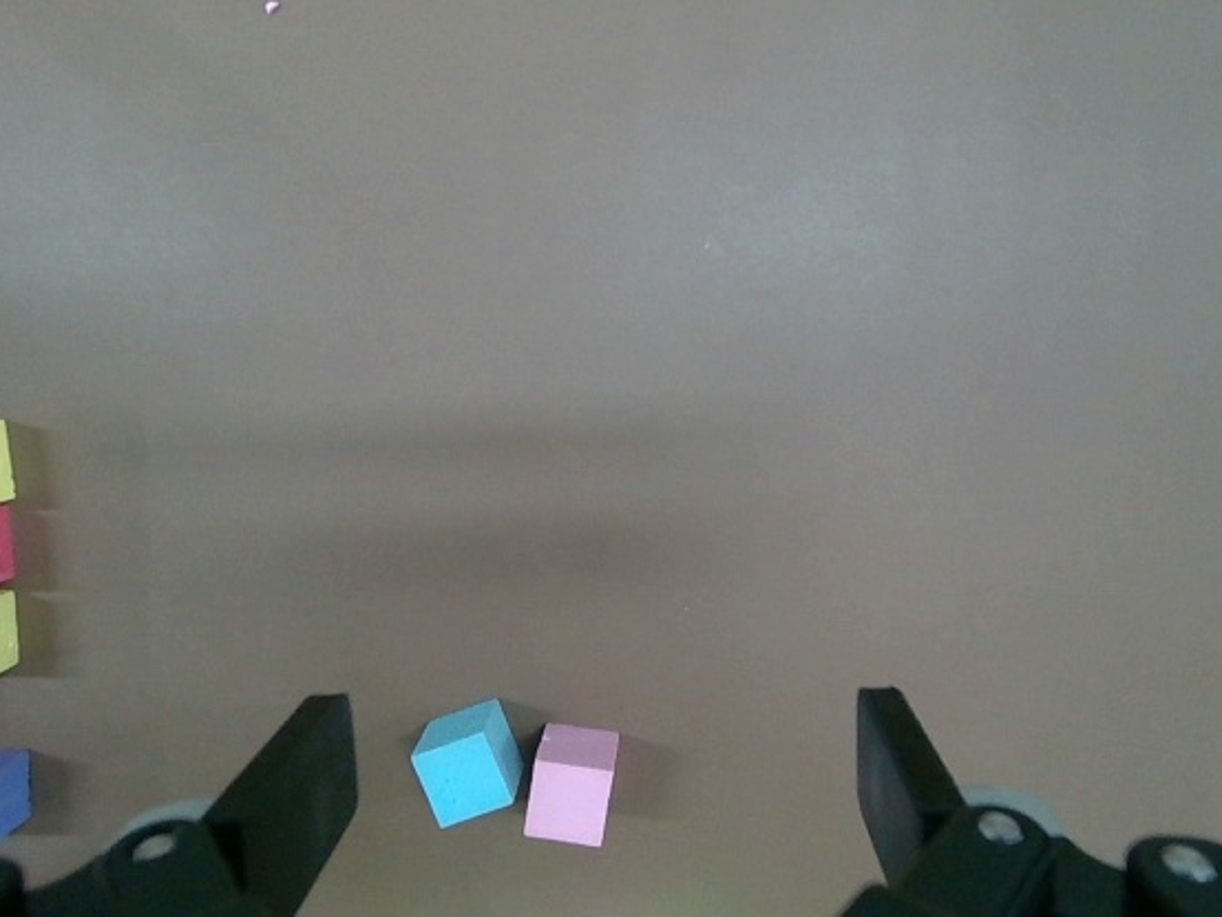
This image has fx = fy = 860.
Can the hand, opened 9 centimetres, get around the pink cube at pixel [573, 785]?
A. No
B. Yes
B
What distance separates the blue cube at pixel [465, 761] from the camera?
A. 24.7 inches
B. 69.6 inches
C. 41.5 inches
A
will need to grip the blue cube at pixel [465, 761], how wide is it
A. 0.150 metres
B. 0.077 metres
B
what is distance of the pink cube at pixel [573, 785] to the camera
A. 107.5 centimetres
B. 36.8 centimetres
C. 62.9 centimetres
C
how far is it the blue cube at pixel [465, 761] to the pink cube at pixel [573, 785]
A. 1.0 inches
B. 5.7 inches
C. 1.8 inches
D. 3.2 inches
D
